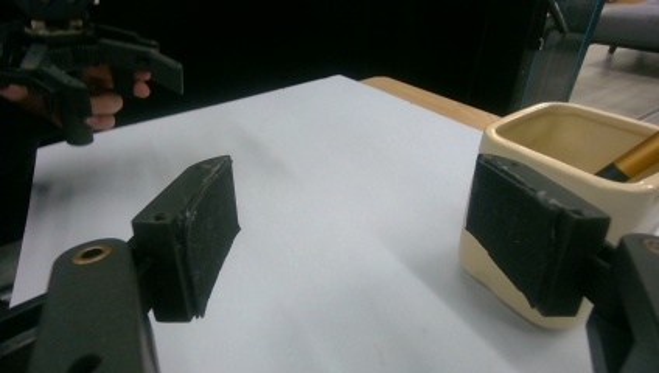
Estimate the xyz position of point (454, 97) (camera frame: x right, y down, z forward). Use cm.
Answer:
(54.6, -39.1, 145.2)

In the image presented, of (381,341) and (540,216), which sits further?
(381,341)

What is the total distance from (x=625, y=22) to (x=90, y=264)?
11.058ft

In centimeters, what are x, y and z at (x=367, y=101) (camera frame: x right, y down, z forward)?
(6.4, -13.9, 54.5)

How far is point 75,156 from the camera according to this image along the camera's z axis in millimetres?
441

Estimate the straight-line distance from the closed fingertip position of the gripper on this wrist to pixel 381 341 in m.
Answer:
0.13

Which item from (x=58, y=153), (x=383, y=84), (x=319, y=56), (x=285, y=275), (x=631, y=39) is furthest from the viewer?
(x=631, y=39)

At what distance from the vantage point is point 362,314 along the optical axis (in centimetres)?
22.4

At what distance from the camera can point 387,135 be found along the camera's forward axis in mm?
440

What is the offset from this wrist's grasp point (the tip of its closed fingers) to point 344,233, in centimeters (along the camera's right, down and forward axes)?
(0.5, 3.2, 17.9)

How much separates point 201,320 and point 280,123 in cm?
32.1

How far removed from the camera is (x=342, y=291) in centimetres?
24.1

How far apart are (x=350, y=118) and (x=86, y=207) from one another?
1.116 ft

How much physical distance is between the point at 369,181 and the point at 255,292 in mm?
169

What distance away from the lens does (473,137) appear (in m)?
0.42

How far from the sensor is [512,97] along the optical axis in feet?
4.58

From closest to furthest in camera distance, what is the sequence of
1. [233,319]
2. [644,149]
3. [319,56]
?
1. [644,149]
2. [233,319]
3. [319,56]

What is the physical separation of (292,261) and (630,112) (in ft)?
8.14

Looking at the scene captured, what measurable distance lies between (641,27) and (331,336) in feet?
10.65

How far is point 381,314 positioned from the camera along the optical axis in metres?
0.22

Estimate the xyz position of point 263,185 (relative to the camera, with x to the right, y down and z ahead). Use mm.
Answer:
(-69, -2, 362)

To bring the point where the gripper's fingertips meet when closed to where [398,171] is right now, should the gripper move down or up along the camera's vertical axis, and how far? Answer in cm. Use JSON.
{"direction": "up", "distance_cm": 2.5}

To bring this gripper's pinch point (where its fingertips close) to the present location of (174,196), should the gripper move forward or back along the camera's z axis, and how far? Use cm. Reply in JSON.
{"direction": "back", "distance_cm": 3.3}

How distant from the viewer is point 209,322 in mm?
227

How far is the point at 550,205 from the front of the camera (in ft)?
0.25

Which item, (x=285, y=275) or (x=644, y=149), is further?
(x=285, y=275)
